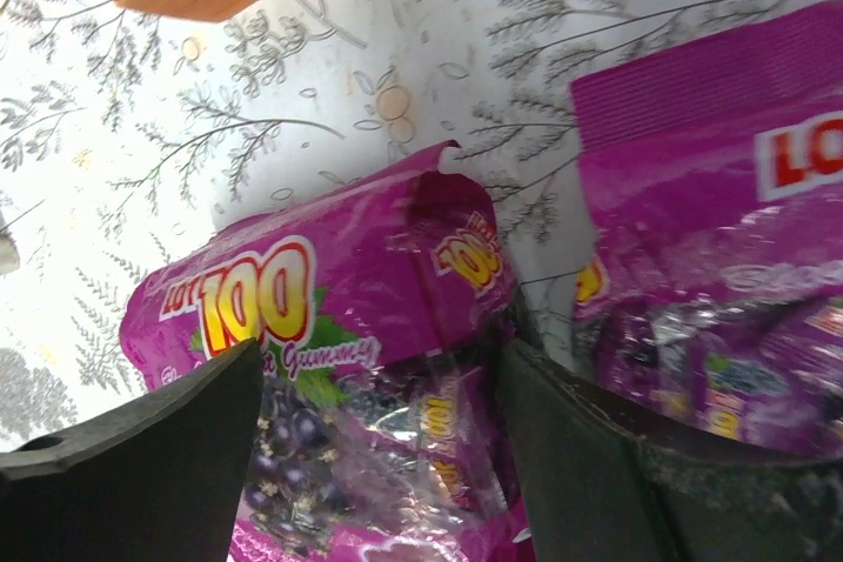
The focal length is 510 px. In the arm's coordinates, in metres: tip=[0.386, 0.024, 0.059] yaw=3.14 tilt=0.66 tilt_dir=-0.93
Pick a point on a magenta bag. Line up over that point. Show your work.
Magenta bag: pixel (361, 279)
Where the gripper would land: (379, 348)
Offset right in the image: about 0.004 m
Offset up in the image: about 0.028 m
Image right, in the arm's axes = (cos(yaw), sin(yaw)) = (cos(3.14), sin(3.14)) = (-1.000, 0.002)
Image up, in the arm's axes = (-sin(yaw), cos(yaw)) = (-0.002, -1.000)
Move = offset right * image right + offset up * image up = 0.004 * (-1.000, 0.002) + 0.028 * (-0.002, -1.000) = (-0.004, -0.028) m
Target = tip + move = (0.386, 0.024) + (-0.004, -0.028) = (0.382, -0.004) m
Length of the move = sqrt((-0.004)^2 + (-0.028)^2) = 0.028 m
Lined up already (within 0.02 m)? 0.028 >= 0.02, so no
